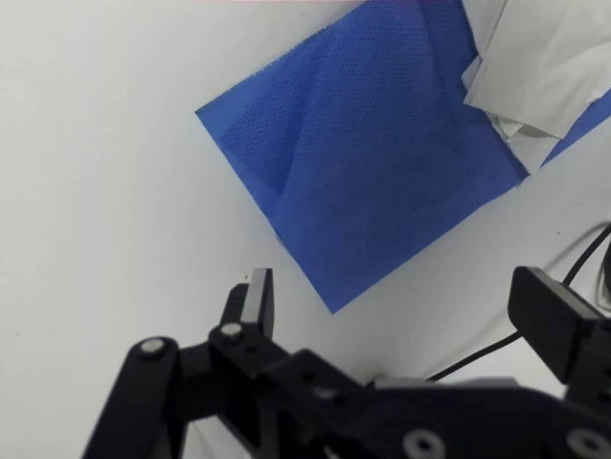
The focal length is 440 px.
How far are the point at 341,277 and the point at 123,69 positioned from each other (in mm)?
264

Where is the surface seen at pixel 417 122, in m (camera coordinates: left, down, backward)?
(-0.097, -0.093, -0.379)

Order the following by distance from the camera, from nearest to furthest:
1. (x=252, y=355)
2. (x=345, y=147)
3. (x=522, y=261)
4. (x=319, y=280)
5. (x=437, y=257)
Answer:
(x=252, y=355) → (x=345, y=147) → (x=319, y=280) → (x=437, y=257) → (x=522, y=261)

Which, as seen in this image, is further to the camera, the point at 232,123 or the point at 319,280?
the point at 319,280

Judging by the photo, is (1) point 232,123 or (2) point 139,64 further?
(1) point 232,123

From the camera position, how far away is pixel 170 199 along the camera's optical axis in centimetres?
33.3

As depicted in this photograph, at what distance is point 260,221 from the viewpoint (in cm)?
37.2

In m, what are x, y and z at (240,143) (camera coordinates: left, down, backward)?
(0.049, -0.066, -0.330)

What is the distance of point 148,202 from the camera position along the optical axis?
0.328m

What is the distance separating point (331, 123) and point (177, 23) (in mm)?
131

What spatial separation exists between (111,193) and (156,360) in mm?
244

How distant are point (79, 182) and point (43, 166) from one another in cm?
2.3

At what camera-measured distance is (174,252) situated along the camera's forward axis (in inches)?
13.99

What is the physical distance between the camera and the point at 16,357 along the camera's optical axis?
1.130 feet

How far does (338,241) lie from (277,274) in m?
0.065

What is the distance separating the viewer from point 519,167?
45.2 centimetres

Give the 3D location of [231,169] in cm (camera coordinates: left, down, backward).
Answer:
(5.8, -4.7, -34.1)

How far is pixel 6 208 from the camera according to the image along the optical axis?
29.3 cm

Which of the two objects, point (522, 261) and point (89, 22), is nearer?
point (89, 22)

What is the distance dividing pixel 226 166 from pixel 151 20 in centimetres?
11.0

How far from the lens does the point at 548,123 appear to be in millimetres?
425

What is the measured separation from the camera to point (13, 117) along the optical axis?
27.1 centimetres

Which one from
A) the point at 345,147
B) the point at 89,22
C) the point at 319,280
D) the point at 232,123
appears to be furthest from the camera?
the point at 319,280
